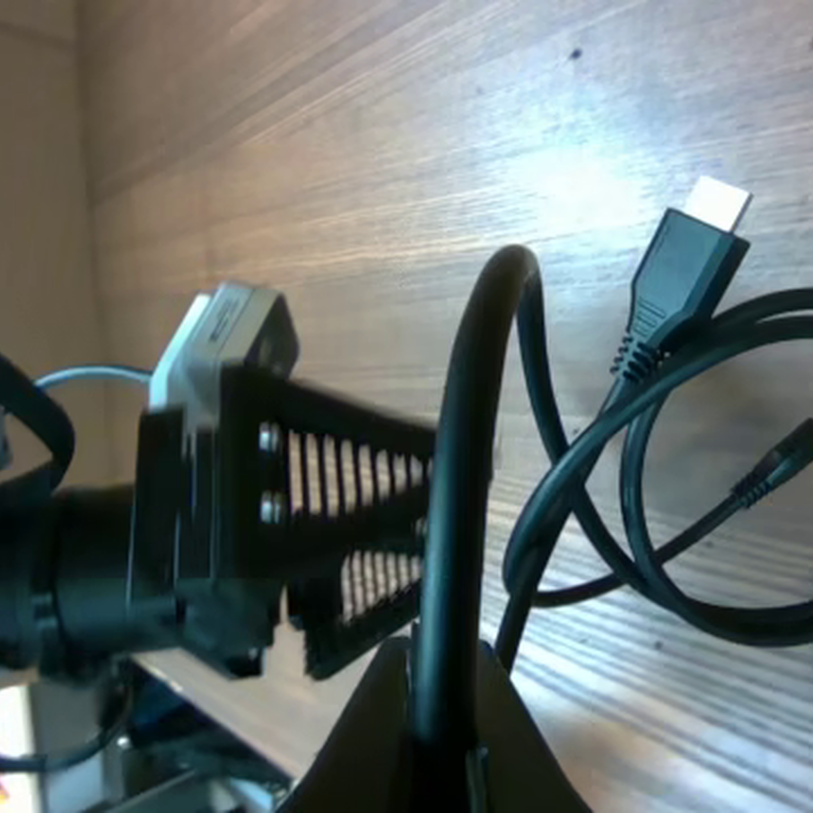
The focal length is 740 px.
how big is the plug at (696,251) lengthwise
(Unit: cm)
It's about 5.0 cm long.
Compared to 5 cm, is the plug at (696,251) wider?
no
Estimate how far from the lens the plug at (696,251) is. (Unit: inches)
I'd estimate 6.6 in.
